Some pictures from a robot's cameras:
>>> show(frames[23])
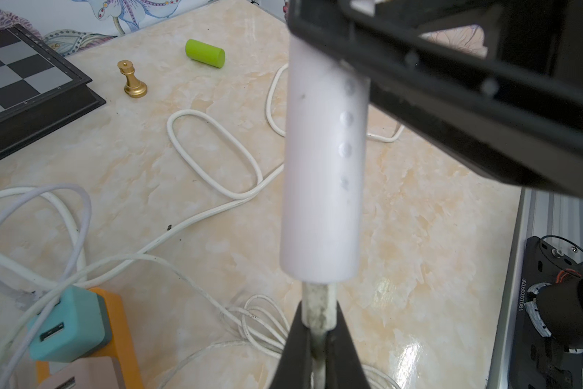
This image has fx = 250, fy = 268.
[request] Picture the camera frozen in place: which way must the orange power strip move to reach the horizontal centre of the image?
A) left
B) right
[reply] B
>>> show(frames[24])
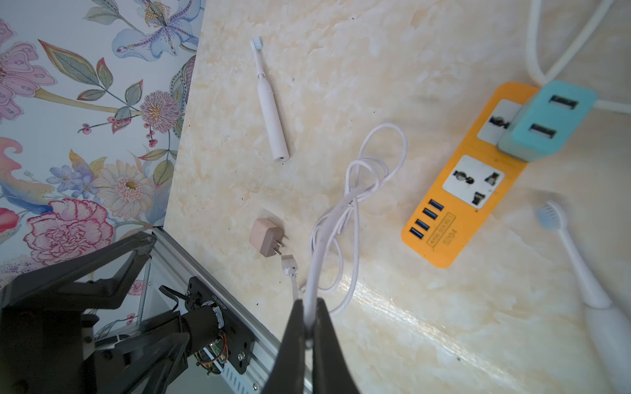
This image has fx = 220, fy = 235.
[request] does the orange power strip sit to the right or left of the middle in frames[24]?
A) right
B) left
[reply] A
